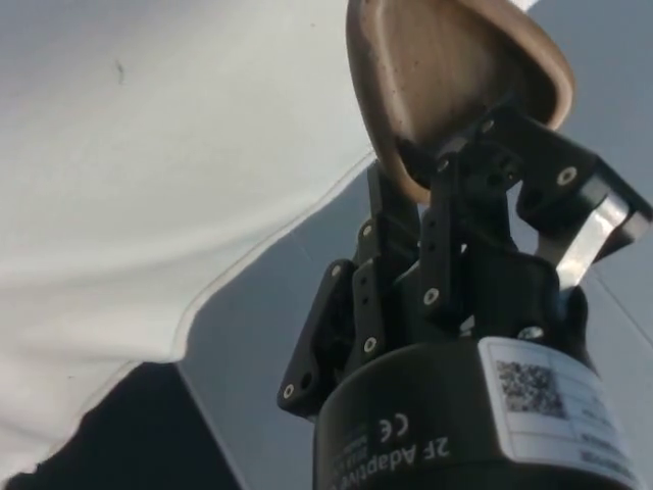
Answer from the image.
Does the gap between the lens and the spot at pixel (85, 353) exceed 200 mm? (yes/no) yes
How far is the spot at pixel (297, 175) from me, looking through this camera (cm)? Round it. 47
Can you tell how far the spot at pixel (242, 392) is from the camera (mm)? 1207
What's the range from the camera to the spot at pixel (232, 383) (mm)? 1210
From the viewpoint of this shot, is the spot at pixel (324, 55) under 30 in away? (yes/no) yes
